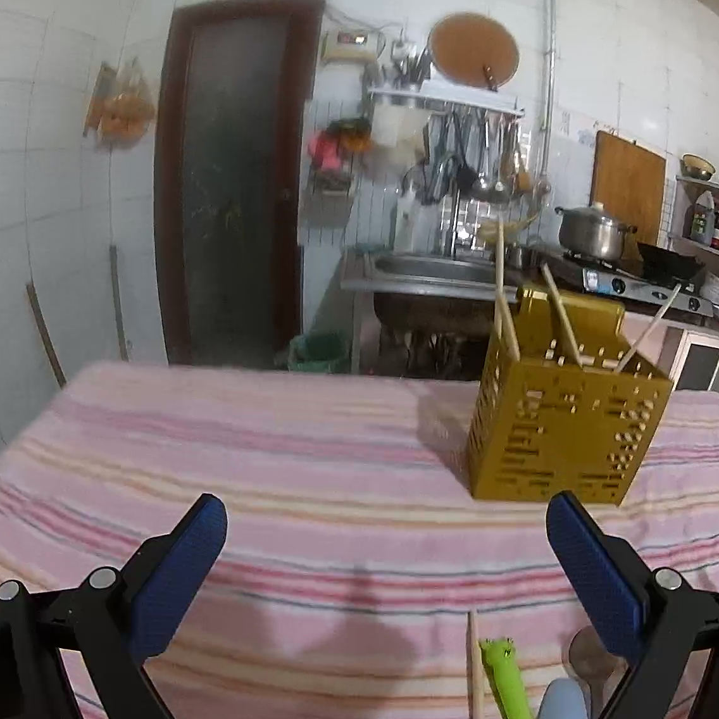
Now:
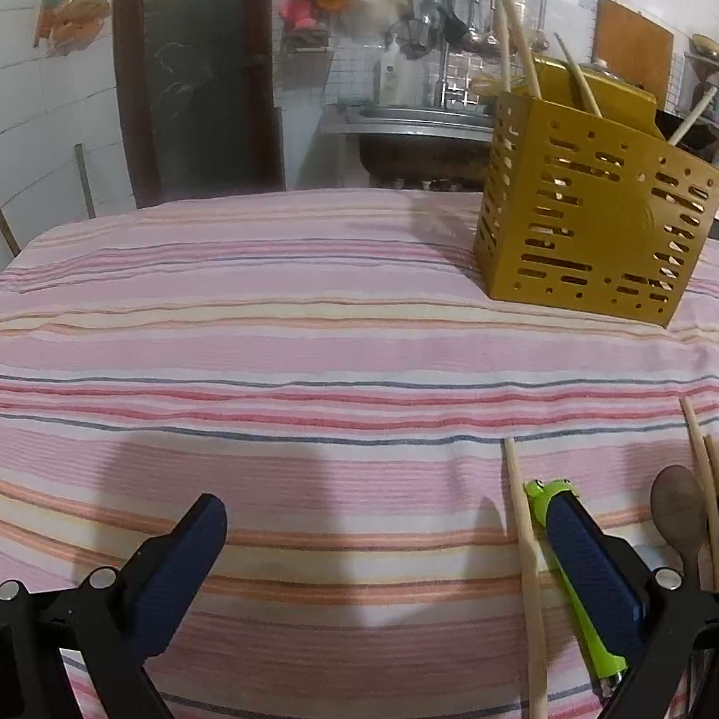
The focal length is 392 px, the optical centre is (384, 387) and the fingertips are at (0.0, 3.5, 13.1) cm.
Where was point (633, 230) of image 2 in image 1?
[588, 443]
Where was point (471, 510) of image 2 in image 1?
[443, 656]
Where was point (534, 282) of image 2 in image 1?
[507, 487]
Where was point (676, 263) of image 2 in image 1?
[626, 460]
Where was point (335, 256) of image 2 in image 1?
[356, 459]
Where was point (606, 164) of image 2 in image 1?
[567, 400]
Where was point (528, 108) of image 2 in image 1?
[507, 368]
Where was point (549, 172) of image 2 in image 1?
[521, 412]
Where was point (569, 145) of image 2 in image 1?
[538, 390]
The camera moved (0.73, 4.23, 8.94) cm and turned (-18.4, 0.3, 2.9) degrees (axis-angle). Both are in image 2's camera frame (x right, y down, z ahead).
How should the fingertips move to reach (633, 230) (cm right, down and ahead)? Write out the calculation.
Same point in image 1: (588, 443)
Lens distortion: too large to triangulate
Estimated depth ≈ 19.2 cm
Right of the camera ≈ 15.4 cm
Down from the camera ≈ -9.7 cm
From the fingertips = (right, down, depth) − fingertips = (15.4, -9.7, 19.2) − (0.0, 3.5, 13.1) = (15.4, -13.2, 6.1) cm
Between the fingers? no
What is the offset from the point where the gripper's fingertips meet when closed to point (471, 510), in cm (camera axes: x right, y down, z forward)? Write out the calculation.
Same point in image 1: (443, 656)
Lens distortion: too large to triangulate
Estimated depth ≈ 13.8 cm
Right of the camera ≈ 3.2 cm
Down from the camera ≈ 4.6 cm
From the fingertips = (right, down, depth) − fingertips = (3.2, 4.6, 13.8) − (0.0, 3.5, 13.1) = (3.2, 1.1, 0.7) cm
Between the fingers? maybe
